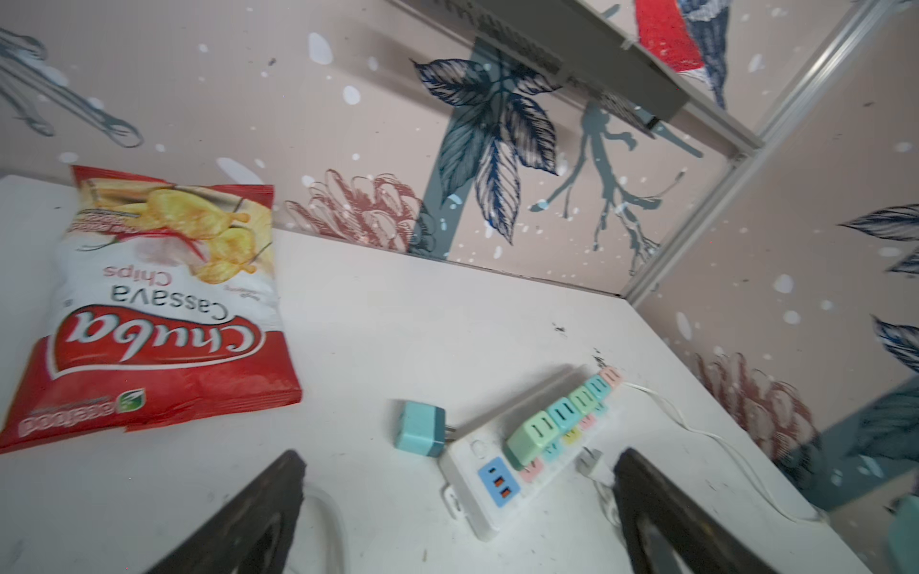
Aligning the TCP with the white square socket block seen at (476,449) requires a shift to the right.
Projected onto the approach axis, the distance from the fingertips to the light green plug seen at (537,431) comes to 15.6 centimetres.
In the photo, the light green plug seen at (537,431) is found to the right of the gripper.
The depth of the white square socket block seen at (476,449) is 32.1 centimetres.
